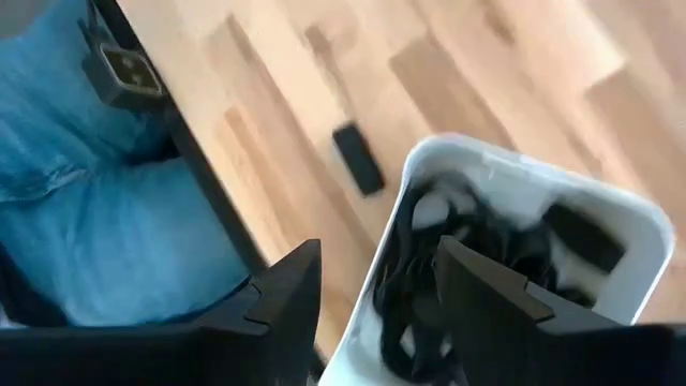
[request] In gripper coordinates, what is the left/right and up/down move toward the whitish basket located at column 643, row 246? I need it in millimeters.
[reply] right: 143 mm and down: 33 mm
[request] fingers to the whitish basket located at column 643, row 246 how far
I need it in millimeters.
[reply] 160 mm
